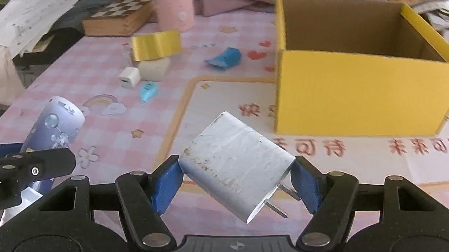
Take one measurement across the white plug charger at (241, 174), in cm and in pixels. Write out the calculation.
True size ≈ 3.8 cm
Opposite edges: (220, 203), (268, 139)
Apparent size = √((268 - 220)² + (203 - 139)²) = 80 px
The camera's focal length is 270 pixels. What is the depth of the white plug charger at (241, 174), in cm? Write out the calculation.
Depth = focal length · true size / apparent size = 270 · 3.8 / 80 = 12.8 cm
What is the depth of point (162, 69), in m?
0.423
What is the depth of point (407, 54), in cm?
38.8
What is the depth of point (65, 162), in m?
0.143
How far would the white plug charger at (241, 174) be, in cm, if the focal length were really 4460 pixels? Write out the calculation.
Depth = focal length · true size / apparent size = 4460 · 3.8 / 80 = 211.8 cm
